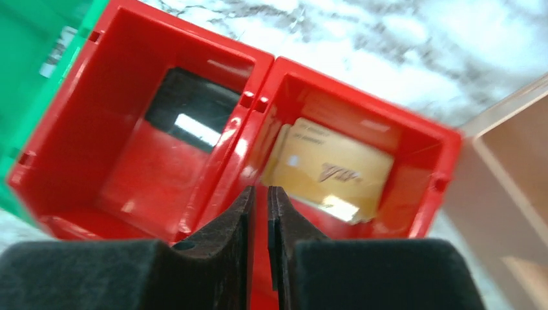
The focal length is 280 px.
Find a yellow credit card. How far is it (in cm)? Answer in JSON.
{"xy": [331, 170], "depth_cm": 22.8}
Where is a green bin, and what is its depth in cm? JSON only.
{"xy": [46, 26], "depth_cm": 25.7}
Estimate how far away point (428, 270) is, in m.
0.031
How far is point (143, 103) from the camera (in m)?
0.247
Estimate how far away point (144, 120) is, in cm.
25.0
